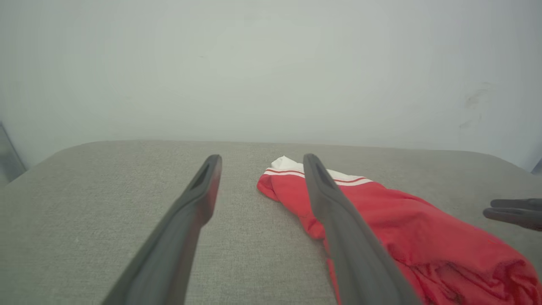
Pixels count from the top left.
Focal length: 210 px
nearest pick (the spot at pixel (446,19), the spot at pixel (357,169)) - The spot at pixel (357,169)
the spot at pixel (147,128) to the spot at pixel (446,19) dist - 0.888 metres
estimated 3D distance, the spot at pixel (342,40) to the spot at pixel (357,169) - 0.353 metres
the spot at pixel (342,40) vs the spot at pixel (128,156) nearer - The spot at pixel (128,156)
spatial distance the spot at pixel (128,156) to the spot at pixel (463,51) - 0.898 metres
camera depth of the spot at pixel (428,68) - 0.585 metres
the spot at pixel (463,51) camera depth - 0.571 metres
